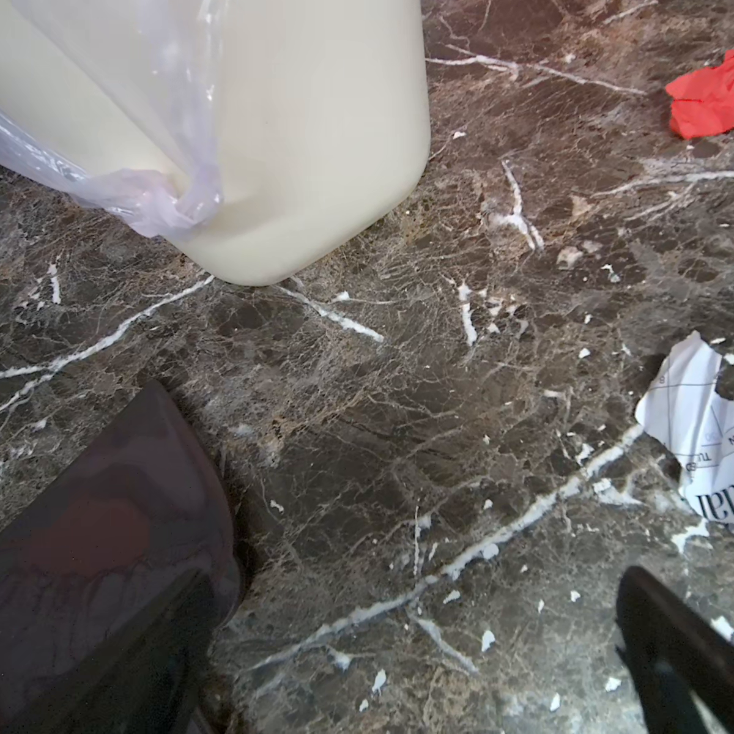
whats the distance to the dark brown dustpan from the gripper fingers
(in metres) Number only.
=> 0.245
